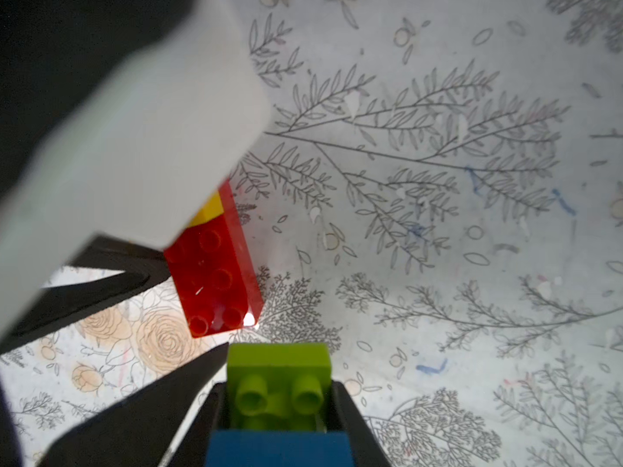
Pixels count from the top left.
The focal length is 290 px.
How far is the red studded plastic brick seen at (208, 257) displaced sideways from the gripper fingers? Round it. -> 0.03 meters left
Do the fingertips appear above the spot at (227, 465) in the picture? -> yes
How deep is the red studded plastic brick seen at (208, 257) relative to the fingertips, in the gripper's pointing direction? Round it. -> approx. 0.04 meters
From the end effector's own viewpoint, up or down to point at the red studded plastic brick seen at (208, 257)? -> up
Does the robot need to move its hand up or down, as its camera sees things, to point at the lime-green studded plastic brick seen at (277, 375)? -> up
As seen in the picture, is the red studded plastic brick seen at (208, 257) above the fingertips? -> yes
